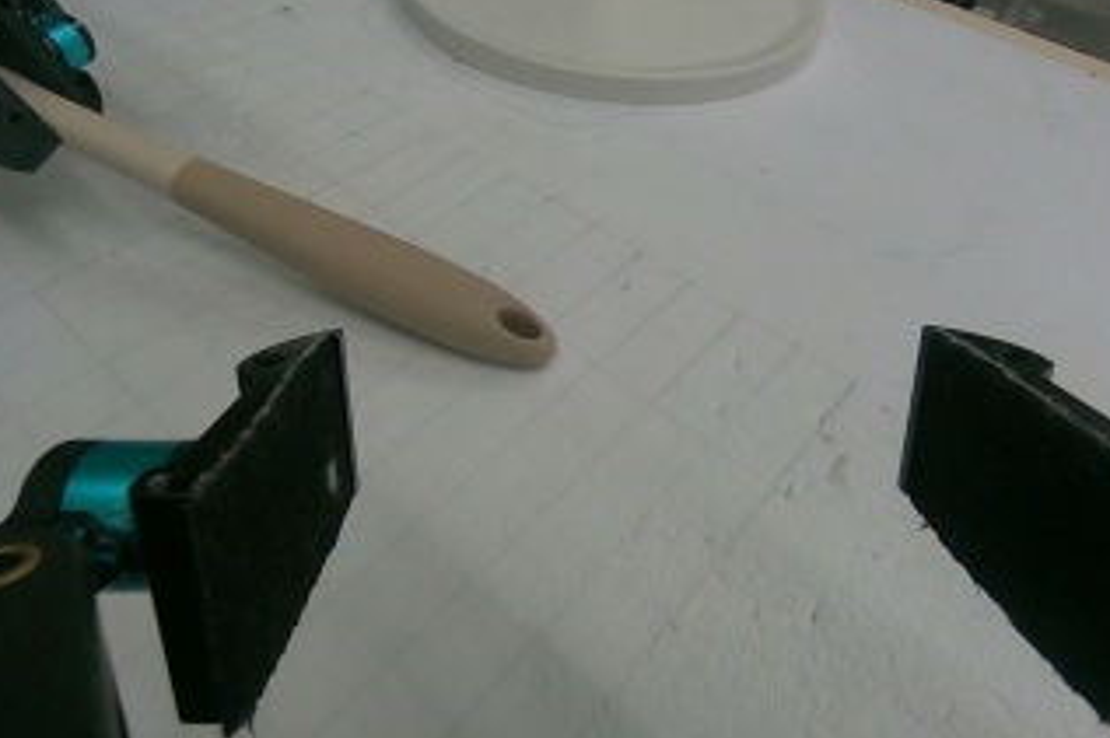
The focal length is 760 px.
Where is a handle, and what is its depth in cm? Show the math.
Position in the image: (397, 281)
Endpoints: (47, 122), (554, 352)
Size in pixels = sqrt((554 - 47)^2 + (352 - 122)^2) = 557 px
Physical size ≈ 16.1 cm
Depth = focal length * physical size / size in pixels = 760 * 16.1 / 557 = 22.0 cm
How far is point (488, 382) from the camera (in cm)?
21.1
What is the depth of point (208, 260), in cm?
23.4
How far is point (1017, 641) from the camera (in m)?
0.172
